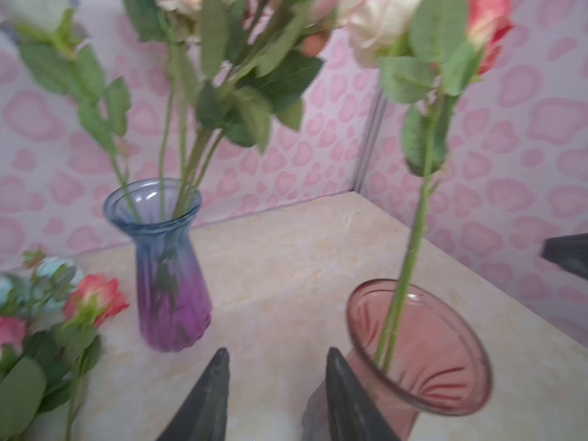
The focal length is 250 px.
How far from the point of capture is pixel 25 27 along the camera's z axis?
8.38 inches

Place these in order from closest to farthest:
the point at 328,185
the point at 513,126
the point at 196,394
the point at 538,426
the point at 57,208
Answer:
the point at 196,394, the point at 538,426, the point at 57,208, the point at 513,126, the point at 328,185

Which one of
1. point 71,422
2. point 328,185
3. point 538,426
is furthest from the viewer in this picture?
point 328,185

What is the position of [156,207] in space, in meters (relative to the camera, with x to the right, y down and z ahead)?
(-0.175, -0.015, 0.299)

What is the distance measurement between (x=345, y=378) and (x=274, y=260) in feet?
1.541

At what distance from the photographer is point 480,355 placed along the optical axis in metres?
0.184

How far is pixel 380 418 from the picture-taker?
6.4 cm

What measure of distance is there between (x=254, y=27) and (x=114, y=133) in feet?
0.621

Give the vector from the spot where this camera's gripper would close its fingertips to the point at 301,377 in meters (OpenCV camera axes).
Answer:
(0.017, 0.161, 0.264)

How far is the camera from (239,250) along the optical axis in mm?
550

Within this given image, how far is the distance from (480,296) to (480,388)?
0.467 meters

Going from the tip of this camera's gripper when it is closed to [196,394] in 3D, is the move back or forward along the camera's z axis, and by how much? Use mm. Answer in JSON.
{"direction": "back", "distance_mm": 25}

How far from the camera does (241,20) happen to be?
19.3 cm

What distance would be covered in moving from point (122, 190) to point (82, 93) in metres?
0.100

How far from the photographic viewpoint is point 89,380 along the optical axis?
1.011 ft

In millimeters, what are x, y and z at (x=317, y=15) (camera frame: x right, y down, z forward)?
(13, -110, 143)

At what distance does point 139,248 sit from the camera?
0.272 metres

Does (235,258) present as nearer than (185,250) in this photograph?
No

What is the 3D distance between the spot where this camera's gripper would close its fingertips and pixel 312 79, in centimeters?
17.9

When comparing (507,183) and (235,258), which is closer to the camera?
(235,258)

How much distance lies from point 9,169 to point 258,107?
0.491m

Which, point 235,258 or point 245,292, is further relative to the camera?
point 235,258

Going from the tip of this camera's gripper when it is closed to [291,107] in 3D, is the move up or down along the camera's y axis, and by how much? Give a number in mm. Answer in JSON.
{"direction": "up", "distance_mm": 137}

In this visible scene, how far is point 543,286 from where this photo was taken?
0.567 meters

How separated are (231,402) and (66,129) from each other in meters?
0.488

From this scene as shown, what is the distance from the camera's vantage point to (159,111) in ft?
1.516

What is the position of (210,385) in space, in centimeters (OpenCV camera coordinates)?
(-2.5, 4.6, 7.1)
